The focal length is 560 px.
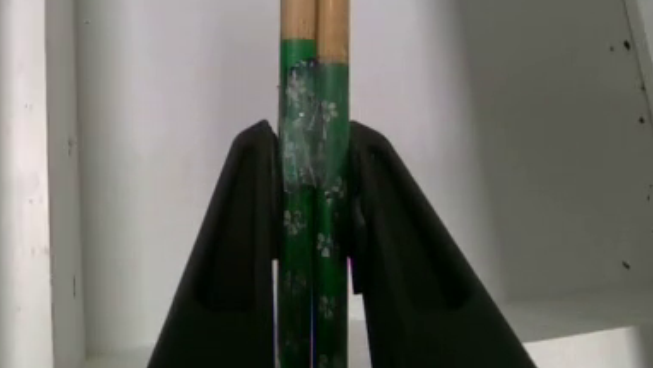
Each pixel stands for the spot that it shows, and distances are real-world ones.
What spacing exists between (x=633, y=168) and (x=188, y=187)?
1.007ft

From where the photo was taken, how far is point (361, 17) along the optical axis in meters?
0.371

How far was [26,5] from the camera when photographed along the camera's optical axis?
6.81 inches

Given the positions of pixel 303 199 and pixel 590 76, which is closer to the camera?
pixel 303 199

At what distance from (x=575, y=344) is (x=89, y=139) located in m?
0.263

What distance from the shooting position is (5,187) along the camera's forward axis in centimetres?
16.2

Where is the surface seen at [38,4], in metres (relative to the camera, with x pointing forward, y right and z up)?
(0.175, -0.098, 0.061)

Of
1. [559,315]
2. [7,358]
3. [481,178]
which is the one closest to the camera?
[7,358]

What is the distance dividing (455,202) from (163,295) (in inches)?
7.54

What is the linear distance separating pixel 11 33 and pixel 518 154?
31.9 cm

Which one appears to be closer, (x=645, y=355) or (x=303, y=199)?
(x=303, y=199)

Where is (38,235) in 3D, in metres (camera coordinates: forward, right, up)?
(0.166, -0.091, -0.016)

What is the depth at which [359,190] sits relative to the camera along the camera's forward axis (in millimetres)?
104

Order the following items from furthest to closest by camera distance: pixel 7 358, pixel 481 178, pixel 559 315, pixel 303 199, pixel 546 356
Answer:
pixel 481 178 → pixel 559 315 → pixel 546 356 → pixel 7 358 → pixel 303 199

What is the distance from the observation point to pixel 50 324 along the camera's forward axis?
164mm

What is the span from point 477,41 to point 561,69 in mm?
65

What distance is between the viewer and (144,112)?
318 millimetres

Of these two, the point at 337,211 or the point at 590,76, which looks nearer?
the point at 337,211

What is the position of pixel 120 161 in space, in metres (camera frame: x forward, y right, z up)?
(0.311, -0.121, 0.013)

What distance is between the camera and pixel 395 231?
9.5 cm

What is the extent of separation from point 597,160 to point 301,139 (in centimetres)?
35.2

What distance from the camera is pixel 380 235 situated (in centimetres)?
9.1

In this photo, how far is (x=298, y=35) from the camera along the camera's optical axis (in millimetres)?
105
